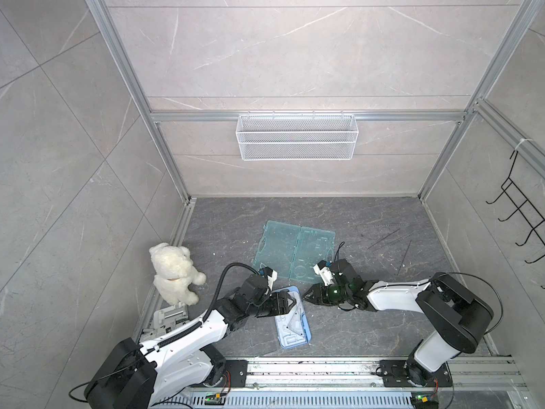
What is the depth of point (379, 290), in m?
0.63
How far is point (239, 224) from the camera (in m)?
1.12
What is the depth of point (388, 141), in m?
1.04
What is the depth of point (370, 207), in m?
1.19
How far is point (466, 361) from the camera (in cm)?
78.5
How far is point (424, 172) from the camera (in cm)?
115.8
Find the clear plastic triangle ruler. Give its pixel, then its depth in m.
(391, 250), 1.041 m
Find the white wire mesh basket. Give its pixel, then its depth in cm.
(314, 140), 90.1 cm
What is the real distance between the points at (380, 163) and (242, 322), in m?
0.88
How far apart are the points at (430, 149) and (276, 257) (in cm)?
80.3
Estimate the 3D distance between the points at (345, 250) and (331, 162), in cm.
39.6
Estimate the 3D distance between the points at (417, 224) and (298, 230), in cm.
54.2
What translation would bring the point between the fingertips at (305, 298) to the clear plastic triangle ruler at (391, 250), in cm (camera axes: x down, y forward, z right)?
-14.4, 16.8, 36.9
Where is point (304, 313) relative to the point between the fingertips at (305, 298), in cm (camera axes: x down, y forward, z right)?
4.8, -1.7, -0.4
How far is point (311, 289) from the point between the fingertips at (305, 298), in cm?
6.5
